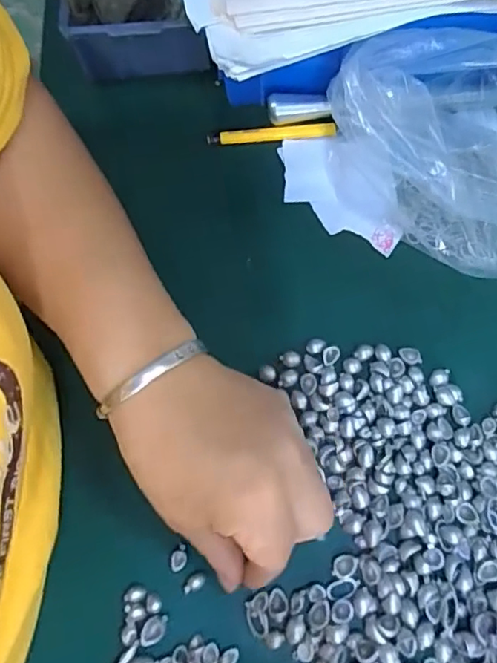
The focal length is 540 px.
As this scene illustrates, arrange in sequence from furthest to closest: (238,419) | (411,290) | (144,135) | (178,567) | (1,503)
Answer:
(144,135)
(411,290)
(178,567)
(238,419)
(1,503)

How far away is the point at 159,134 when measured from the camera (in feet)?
1.238

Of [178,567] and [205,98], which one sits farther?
[205,98]

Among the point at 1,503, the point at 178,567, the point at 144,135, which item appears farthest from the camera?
the point at 144,135

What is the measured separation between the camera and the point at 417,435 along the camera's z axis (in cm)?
31.3

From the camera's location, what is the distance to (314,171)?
0.358m

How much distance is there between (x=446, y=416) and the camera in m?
0.315

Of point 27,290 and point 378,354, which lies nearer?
point 27,290

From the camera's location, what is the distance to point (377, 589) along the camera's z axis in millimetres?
296

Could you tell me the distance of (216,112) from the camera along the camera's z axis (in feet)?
1.230

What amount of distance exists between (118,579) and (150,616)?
2.5cm

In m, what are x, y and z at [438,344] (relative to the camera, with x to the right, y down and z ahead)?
(0.116, 0.007, 0.325)

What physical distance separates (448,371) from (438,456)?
4.8cm

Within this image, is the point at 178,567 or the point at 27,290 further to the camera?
the point at 178,567

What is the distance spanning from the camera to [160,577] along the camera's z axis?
1.008 feet

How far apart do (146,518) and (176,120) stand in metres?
0.254

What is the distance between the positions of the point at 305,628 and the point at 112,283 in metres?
0.195

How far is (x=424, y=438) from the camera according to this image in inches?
12.31

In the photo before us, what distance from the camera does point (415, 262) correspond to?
1.126 ft

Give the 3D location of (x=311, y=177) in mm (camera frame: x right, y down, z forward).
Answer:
(44, -106, 359)

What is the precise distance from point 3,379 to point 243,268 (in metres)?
0.165

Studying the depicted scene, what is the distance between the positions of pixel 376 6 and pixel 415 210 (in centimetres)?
13.2

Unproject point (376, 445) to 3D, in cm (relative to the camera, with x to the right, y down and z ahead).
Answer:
(7.3, 6.1, 31.2)
